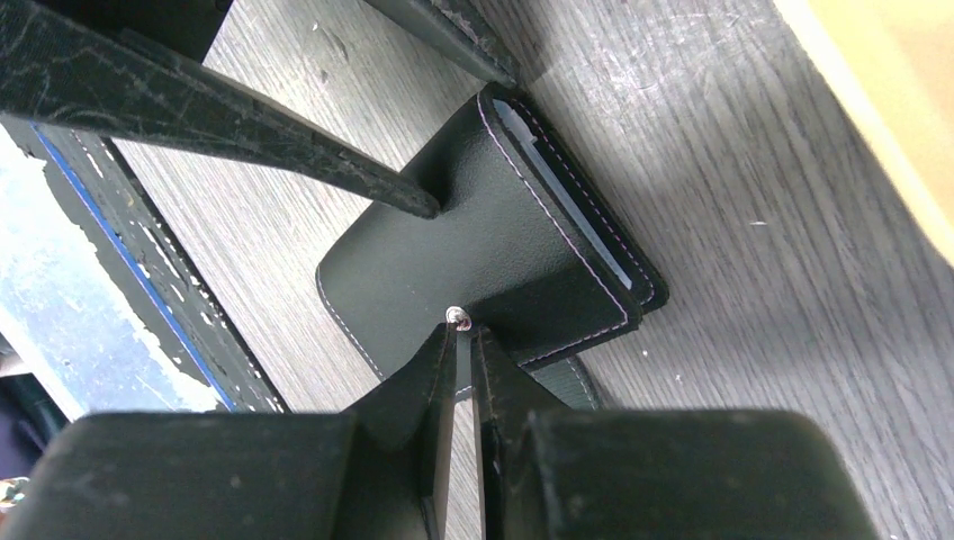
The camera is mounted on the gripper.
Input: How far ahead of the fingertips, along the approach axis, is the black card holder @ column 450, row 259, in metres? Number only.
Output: 0.012
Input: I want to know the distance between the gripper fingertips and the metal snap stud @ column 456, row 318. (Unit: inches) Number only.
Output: 0.2
